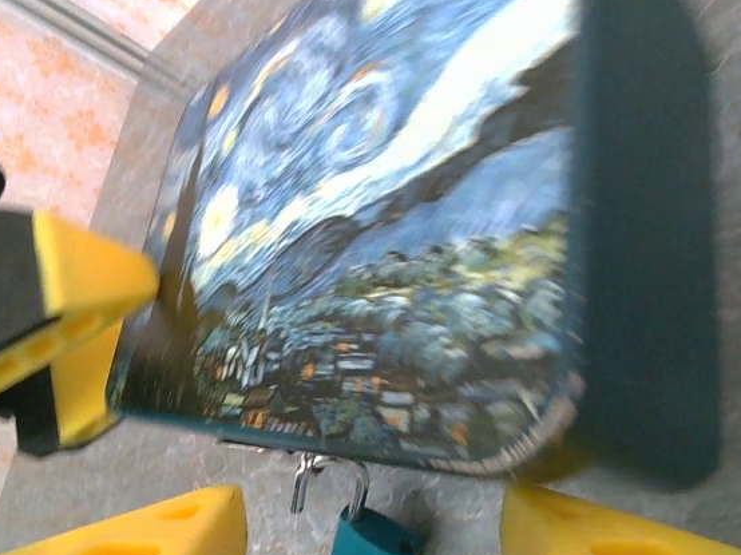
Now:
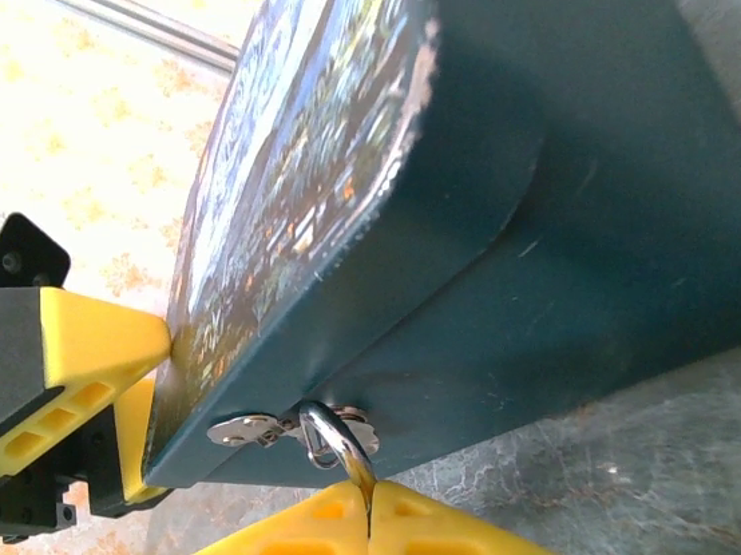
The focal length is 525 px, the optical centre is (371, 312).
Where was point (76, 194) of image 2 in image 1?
out of view
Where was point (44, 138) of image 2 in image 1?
out of view
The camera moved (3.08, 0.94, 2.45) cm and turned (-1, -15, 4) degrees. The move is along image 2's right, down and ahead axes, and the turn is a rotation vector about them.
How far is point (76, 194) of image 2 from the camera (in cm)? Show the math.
Match in image 1: out of view, so can't triangulate
Estimated depth ~ 66.3 cm
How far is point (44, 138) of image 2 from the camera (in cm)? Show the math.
Match in image 1: out of view, so can't triangulate
Estimated depth ~ 64.9 cm
